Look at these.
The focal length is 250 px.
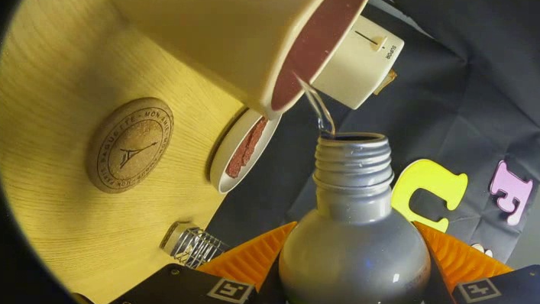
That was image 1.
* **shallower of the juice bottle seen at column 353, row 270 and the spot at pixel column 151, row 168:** juice bottle seen at column 353, row 270
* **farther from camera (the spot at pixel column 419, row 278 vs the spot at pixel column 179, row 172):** spot at pixel column 179, row 172
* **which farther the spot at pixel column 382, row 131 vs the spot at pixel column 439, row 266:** spot at pixel column 382, row 131
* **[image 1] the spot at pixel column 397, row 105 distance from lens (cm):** 73.9
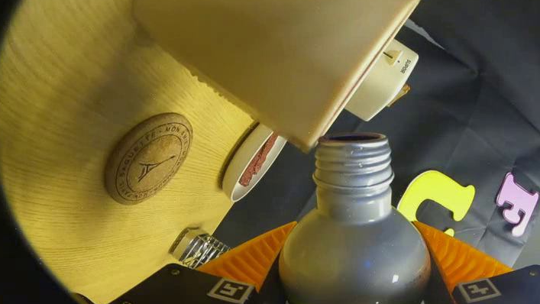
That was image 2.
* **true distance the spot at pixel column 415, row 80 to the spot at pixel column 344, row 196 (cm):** 87.7
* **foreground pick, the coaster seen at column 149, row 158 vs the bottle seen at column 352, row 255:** bottle
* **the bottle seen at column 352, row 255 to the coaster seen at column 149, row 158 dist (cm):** 14.9
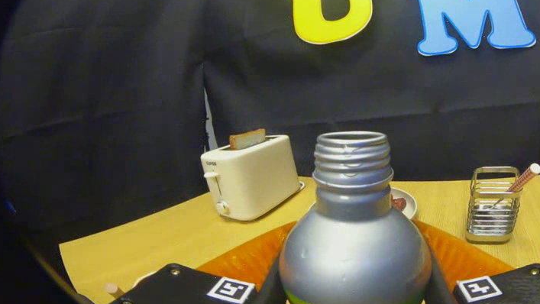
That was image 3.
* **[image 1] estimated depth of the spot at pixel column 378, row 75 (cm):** 37.6
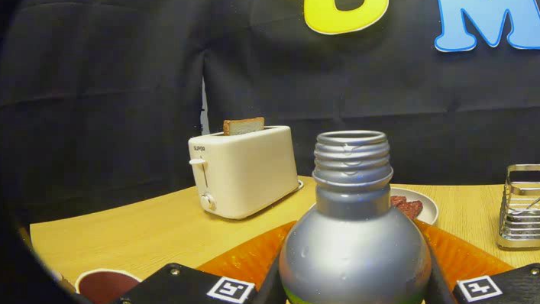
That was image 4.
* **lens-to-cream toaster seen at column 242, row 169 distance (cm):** 42.2
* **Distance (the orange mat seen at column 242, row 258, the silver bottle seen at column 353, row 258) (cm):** 5.5
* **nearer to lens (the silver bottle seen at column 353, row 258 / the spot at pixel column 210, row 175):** silver bottle seen at column 353, row 258
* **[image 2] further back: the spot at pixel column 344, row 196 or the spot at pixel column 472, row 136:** spot at pixel column 472, row 136
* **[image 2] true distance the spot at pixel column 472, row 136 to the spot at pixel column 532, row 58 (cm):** 48.7
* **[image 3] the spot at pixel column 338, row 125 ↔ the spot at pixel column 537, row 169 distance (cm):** 57.0
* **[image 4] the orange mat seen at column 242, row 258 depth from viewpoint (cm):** 10.9
